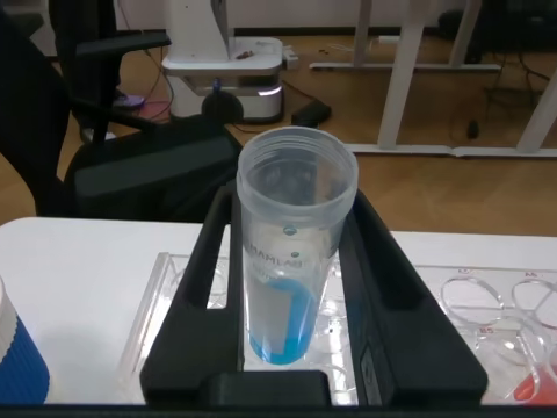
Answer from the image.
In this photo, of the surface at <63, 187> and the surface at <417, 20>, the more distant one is the surface at <417, 20>.
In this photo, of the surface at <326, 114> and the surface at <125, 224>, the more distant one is the surface at <326, 114>.
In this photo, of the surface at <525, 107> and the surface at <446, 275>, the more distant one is the surface at <525, 107>.
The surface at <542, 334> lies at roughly 26 cm from the camera.
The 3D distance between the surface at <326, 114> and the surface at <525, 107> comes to 106 cm.
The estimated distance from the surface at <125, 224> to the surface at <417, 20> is 133 cm.
